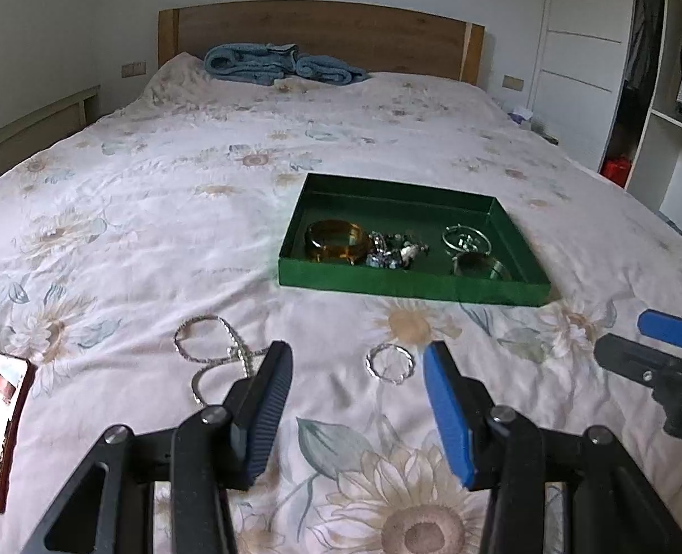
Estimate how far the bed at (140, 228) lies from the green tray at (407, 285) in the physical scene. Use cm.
35.5
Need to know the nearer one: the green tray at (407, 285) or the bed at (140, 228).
green tray
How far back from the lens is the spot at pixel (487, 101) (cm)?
140.8
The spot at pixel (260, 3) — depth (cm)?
134.2
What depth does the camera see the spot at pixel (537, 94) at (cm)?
179.8
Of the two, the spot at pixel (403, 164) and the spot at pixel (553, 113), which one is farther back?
spot at pixel (553, 113)
